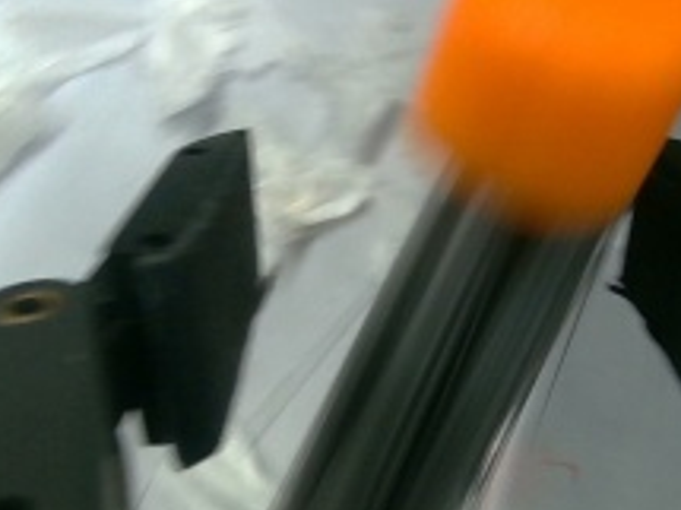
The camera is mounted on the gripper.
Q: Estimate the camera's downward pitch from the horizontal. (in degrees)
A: 66
